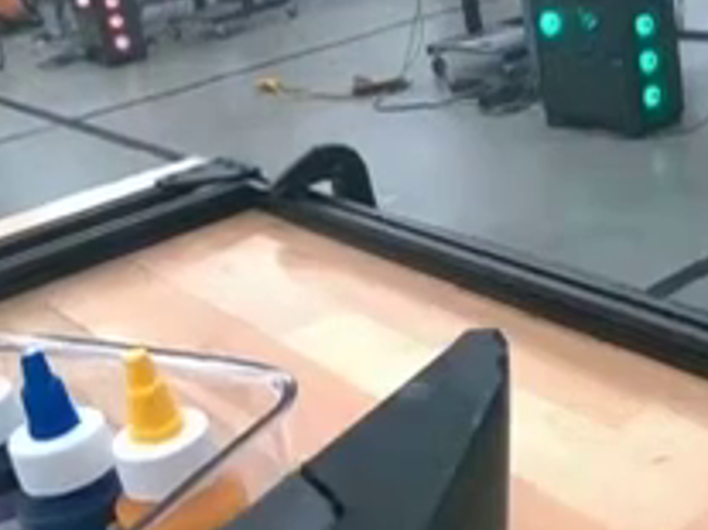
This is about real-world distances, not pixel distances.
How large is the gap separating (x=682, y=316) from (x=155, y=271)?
37.4 cm

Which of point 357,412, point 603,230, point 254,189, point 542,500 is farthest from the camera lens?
point 603,230

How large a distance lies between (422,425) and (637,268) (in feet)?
8.362

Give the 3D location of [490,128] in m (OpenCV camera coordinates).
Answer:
(0.499, -0.493, 3.913)

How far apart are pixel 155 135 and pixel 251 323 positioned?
4.188m

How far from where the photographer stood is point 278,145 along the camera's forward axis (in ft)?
14.092

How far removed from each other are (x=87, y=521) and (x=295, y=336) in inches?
10.99

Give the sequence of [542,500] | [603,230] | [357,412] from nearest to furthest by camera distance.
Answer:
[542,500] → [357,412] → [603,230]

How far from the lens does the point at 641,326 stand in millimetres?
507

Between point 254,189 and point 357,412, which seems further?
point 254,189

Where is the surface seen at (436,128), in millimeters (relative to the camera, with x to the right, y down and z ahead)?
(315, -509, 4071)

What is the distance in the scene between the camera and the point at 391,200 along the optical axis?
11.174ft

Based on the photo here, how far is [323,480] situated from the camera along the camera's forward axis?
7.5cm

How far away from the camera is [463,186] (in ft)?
11.025

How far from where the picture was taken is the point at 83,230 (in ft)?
2.715

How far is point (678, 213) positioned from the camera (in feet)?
9.153

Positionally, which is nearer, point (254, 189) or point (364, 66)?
point (254, 189)

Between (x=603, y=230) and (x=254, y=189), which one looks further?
(x=603, y=230)

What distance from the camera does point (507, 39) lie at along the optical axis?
14.678 ft

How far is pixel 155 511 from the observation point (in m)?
0.310

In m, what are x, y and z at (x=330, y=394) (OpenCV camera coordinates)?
(-0.009, 0.061, 0.535)

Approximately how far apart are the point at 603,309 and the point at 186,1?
5.348 metres

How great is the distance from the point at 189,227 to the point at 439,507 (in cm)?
75.6
